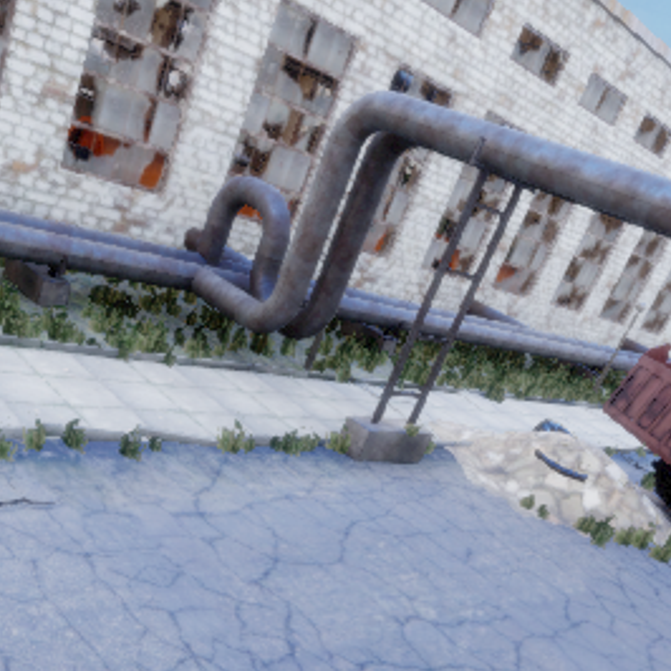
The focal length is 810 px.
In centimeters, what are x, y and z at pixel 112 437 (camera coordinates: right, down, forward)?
(-296, 138, 1044)

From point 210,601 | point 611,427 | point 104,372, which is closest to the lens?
point 210,601

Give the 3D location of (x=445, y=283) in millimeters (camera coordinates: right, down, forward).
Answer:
(3792, -1521, 30238)

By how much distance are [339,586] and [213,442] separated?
11.2 ft

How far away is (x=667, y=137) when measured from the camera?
36398 millimetres

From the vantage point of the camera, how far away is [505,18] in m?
26.9

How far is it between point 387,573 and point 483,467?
20.4 feet

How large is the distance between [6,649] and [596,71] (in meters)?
29.7

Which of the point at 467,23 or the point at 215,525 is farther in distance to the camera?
the point at 467,23

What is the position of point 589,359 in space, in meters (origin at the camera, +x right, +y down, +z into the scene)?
(8.94, 1.15, 30.12)

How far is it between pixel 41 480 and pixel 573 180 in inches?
310

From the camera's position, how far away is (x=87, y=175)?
19655mm

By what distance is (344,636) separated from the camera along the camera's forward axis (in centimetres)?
800

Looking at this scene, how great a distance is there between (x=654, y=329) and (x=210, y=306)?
3303 centimetres

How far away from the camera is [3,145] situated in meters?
18.0

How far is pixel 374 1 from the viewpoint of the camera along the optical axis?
23335mm

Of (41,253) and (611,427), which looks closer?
(41,253)

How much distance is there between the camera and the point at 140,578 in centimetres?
758

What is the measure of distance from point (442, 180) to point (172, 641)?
2286cm

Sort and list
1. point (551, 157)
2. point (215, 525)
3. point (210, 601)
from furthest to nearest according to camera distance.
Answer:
point (551, 157), point (215, 525), point (210, 601)

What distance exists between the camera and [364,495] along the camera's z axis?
12.0 m

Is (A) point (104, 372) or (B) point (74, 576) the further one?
(A) point (104, 372)

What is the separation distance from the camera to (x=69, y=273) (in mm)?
17949
